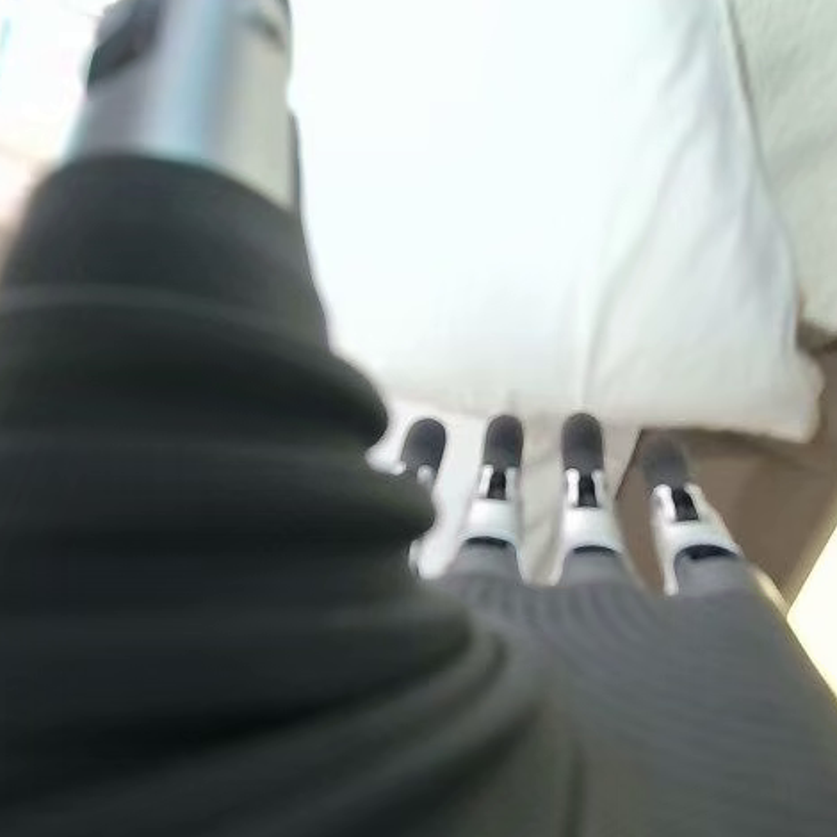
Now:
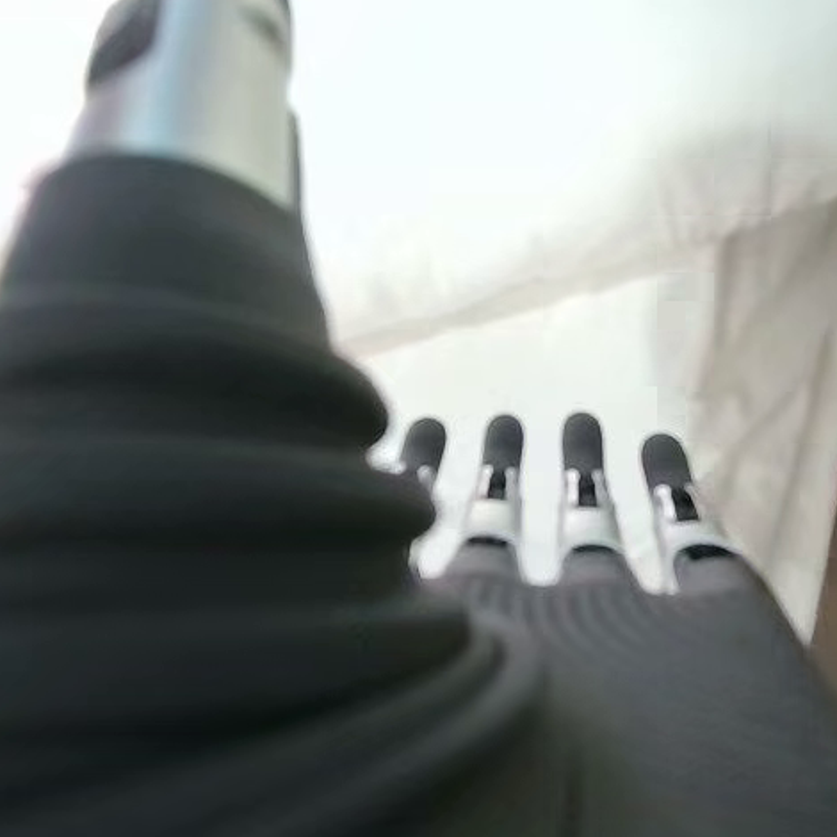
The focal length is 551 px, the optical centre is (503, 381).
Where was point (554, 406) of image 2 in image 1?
hidden
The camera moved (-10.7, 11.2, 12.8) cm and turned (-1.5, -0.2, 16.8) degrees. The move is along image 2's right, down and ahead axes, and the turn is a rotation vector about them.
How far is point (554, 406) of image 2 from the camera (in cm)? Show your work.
Match in image 1: hidden, so can't triangulate
Estimated depth ≈ 40.5 cm
